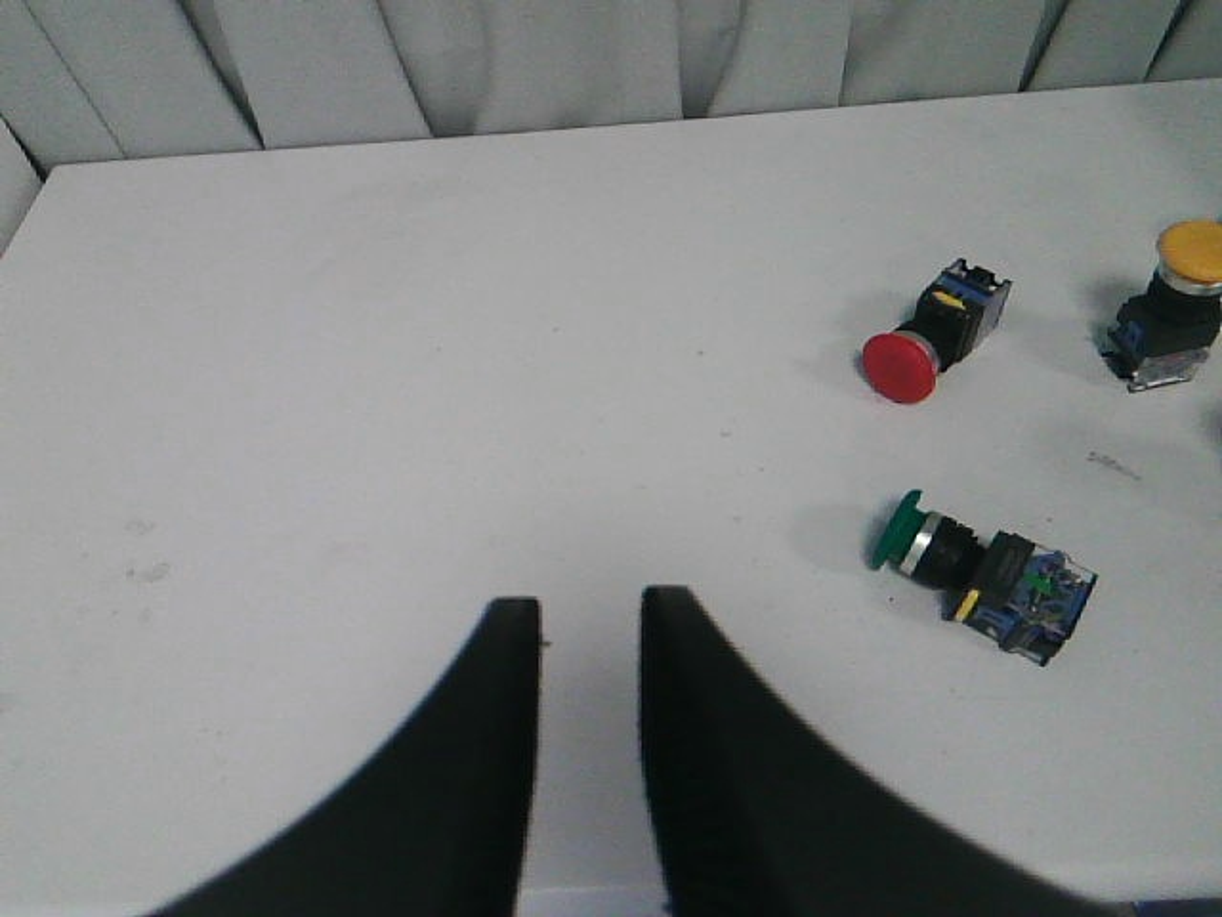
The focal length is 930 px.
> For the red button at (902, 367), is its width over 9.1 cm? Reply YES or NO.
NO.
